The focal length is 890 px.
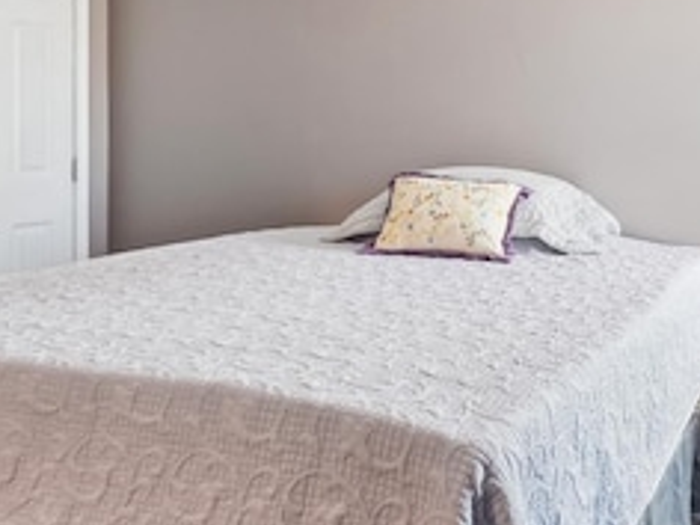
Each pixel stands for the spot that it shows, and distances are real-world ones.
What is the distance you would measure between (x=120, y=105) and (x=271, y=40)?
0.85m

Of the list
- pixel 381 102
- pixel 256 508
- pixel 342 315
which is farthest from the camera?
pixel 381 102

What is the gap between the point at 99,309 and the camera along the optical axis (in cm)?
193

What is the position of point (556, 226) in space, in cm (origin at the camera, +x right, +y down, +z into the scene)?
(65, -12, 273)

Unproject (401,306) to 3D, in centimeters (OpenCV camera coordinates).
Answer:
(12, 9, 198)

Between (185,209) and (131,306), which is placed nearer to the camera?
(131,306)

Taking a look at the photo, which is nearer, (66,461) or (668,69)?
(66,461)

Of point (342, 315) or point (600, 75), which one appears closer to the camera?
point (342, 315)

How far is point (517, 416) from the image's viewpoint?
1.25 m

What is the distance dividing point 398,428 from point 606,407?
50 cm

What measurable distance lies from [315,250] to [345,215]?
78 centimetres

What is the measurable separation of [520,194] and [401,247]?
0.42 metres

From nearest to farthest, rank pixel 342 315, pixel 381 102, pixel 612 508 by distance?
1. pixel 612 508
2. pixel 342 315
3. pixel 381 102

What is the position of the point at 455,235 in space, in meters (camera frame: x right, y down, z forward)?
(0.33, -0.09, 2.72)

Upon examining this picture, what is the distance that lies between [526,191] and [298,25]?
133 centimetres

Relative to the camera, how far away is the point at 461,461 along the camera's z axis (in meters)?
1.13

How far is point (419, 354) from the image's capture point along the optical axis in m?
1.55

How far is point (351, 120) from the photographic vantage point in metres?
3.54

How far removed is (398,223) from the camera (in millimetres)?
2845

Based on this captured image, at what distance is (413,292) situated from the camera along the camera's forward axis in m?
2.15

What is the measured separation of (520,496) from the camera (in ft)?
3.83

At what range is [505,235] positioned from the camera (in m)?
2.70

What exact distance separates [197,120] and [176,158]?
0.20 m
